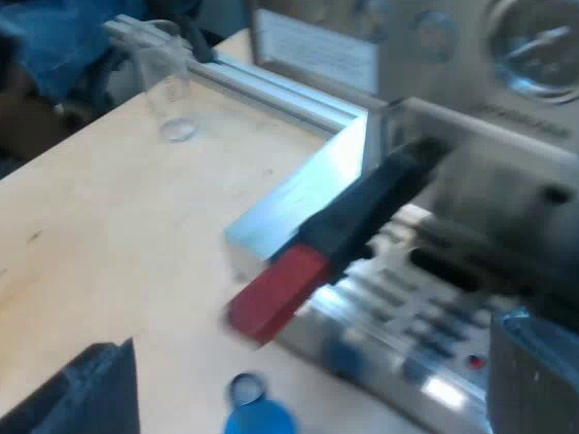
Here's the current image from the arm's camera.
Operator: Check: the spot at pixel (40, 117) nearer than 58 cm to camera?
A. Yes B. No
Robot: B
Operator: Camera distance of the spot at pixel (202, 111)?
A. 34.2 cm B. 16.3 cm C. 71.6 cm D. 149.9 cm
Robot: C
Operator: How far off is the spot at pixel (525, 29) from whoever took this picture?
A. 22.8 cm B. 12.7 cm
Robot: A
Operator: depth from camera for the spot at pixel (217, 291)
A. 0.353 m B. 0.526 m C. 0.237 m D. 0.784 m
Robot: B
